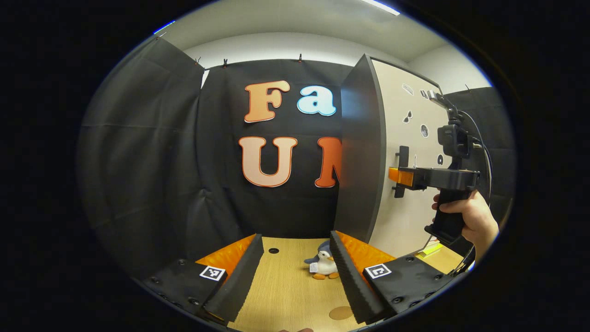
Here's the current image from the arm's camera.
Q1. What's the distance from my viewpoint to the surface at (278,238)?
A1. 82.4 cm.

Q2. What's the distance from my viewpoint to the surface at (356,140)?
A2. 49.3 cm.

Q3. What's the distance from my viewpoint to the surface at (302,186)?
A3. 80.8 cm.

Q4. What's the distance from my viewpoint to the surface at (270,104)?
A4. 78.9 cm.

